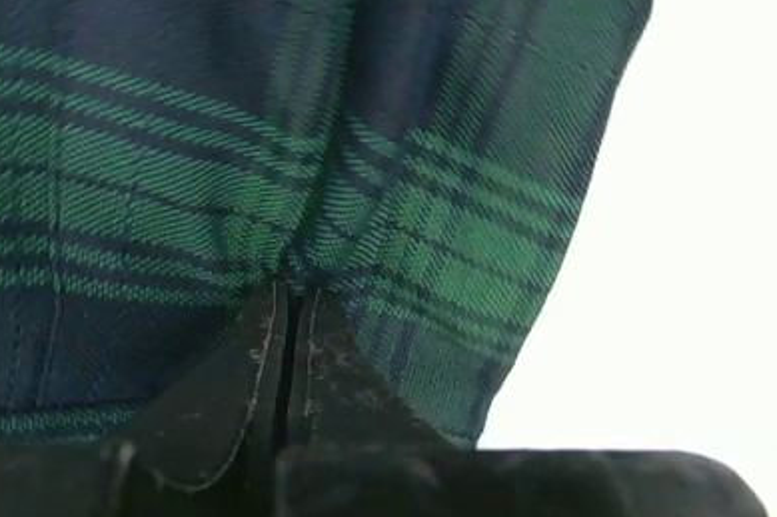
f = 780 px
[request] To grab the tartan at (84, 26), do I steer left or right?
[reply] Left!
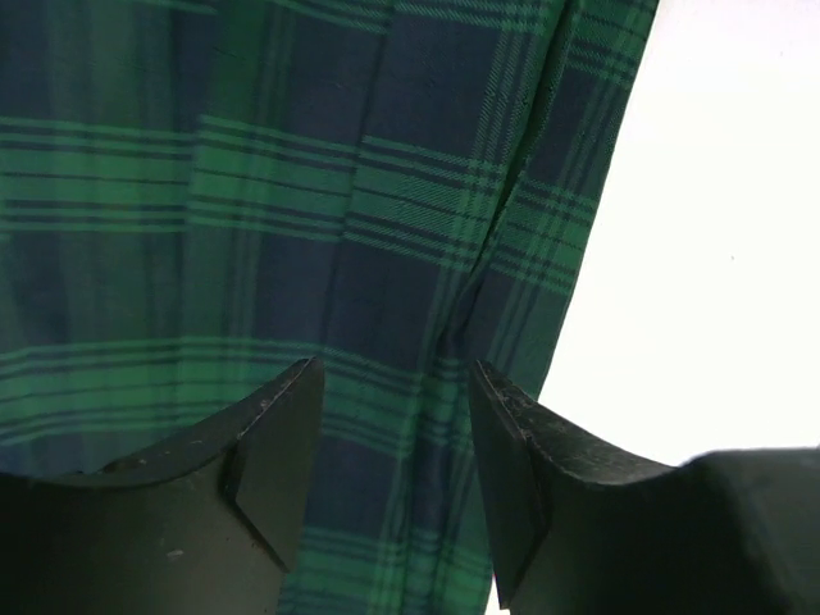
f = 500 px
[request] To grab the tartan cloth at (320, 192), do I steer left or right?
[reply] Left!
